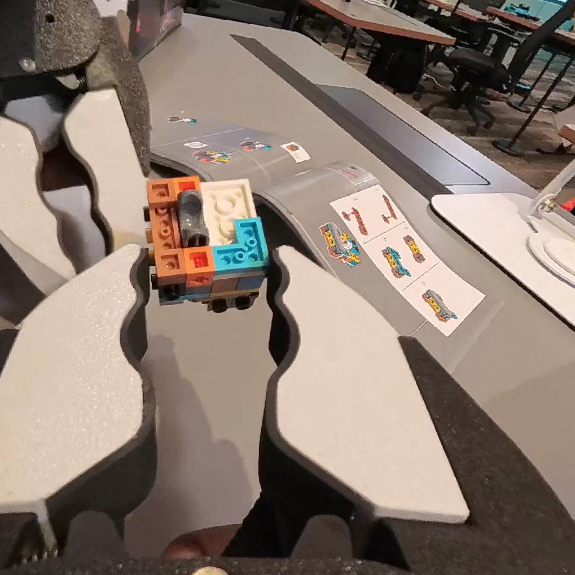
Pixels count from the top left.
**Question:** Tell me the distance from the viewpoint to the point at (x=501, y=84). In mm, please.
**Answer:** 3780 mm

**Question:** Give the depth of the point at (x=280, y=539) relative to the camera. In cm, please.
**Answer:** 17.3 cm

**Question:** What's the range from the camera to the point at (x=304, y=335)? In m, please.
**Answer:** 0.096 m

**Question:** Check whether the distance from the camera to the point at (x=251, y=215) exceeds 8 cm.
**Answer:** yes

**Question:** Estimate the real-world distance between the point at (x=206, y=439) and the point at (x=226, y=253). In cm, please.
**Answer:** 9.9 cm

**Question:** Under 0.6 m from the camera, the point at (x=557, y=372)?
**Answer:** yes

